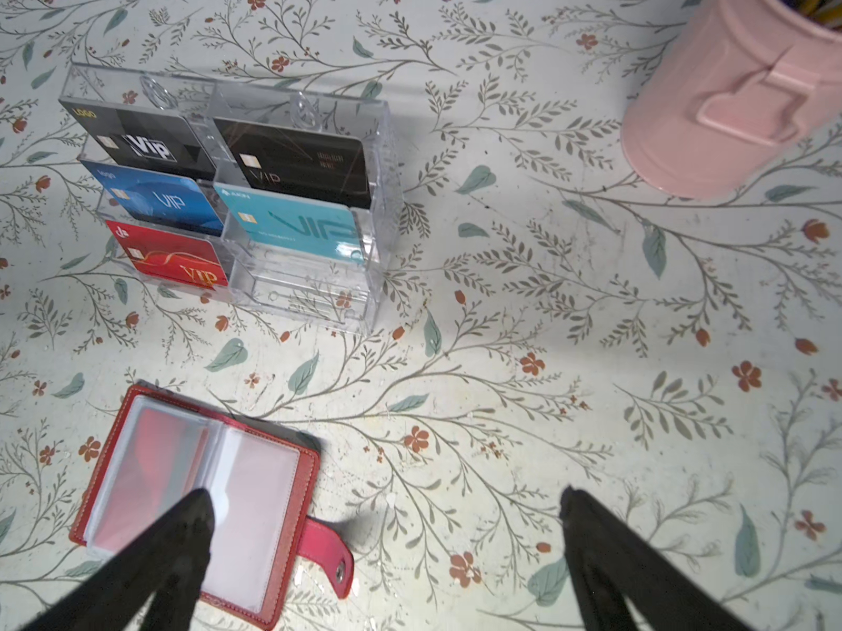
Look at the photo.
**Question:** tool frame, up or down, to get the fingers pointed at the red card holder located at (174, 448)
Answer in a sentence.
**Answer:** In the gripper frame, the vertical direction toward the red card holder located at (174, 448) is down.

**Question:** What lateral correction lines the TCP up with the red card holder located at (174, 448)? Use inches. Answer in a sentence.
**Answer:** Measured left/right from the fingertips, the red card holder located at (174, 448) sits 6 inches left.

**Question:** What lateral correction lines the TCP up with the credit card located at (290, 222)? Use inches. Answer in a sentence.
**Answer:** Measured left/right from the fingertips, the credit card located at (290, 222) sits 2 inches left.

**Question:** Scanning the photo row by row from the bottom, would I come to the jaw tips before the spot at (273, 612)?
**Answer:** No.

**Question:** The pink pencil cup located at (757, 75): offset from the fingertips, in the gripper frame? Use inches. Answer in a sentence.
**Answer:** Measured from the fingertips in the gripper's own frame, the pink pencil cup located at (757, 75) lies 7 inches right, 4 inches up and 5 inches forward.

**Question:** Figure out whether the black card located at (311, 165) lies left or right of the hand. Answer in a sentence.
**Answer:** For alignment with the black card located at (311, 165), the direction of travel is left.

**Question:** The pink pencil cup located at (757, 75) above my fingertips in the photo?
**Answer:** Yes.

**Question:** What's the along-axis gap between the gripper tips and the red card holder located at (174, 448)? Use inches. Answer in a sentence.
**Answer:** Along where the gripper points, the separation between its tips and the red card holder located at (174, 448) is 5 inches.

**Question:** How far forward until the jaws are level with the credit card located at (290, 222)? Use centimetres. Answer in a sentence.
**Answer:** Measured along the approach axis, the fingertips are short of the credit card located at (290, 222) by 15 centimetres.

